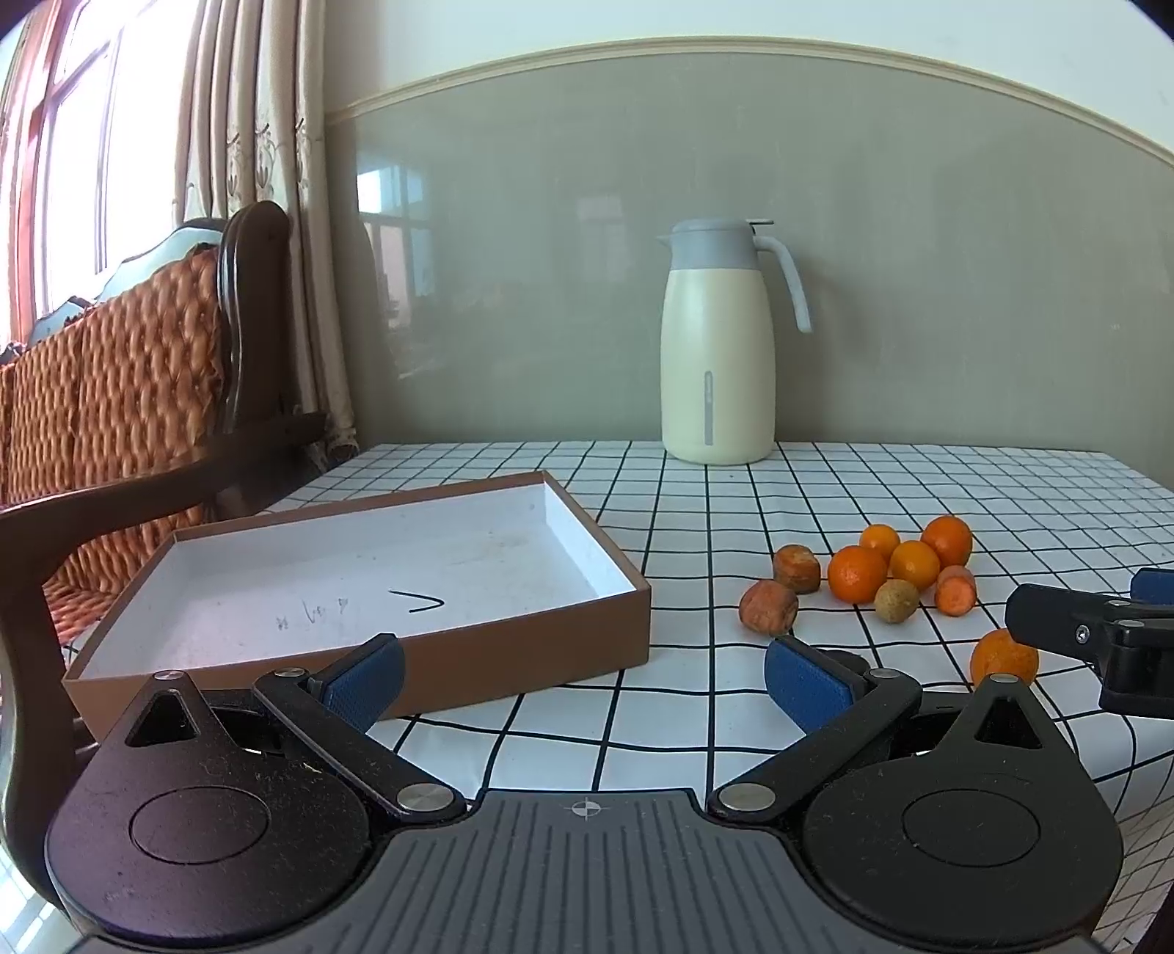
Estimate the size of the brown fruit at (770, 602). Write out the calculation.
Physical span ≈ 3.0 cm
Endpoints: (756, 632), (780, 583)
Apparent span = √((780 − 756)² + (632 − 583)²) = 55 px
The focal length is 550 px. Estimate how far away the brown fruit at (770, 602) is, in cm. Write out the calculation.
Distance = focal length × physical span / apparent span = 550 × 3.0 / 55 = 30.0 cm
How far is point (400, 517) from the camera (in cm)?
42.2
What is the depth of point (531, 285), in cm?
69.9
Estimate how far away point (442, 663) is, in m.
0.24
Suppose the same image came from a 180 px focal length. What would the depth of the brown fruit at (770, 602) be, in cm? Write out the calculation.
Distance = focal length × physical span / apparent span = 180 × 3.0 / 55 = 9.8 cm
